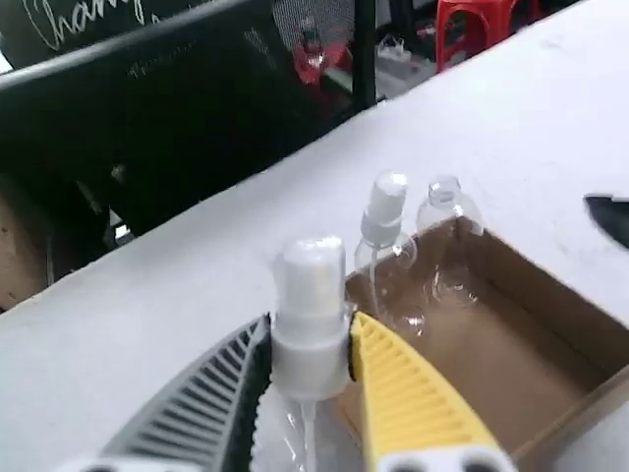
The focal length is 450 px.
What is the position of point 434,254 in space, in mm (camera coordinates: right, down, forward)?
(93, 16, 326)

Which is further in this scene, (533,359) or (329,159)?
(329,159)

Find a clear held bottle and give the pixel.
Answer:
(284, 433)

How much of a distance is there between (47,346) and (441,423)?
360 mm

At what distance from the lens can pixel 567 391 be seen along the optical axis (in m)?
0.264

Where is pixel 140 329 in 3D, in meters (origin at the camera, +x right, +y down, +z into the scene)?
(-0.130, 0.075, 0.345)

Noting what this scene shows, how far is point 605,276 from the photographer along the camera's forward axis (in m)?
0.295

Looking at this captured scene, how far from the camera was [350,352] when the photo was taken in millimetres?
115

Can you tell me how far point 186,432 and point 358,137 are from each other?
1.228 ft

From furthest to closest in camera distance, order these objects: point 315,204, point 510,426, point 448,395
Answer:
point 315,204, point 510,426, point 448,395

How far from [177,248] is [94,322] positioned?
0.086 metres

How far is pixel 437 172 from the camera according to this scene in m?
0.377

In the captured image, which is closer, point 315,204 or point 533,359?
point 533,359

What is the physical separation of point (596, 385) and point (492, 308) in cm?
7.2

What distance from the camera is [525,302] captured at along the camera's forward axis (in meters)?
0.294

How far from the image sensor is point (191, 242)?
1.271 feet

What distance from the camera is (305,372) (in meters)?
0.110

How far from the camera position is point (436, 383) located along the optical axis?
92 millimetres
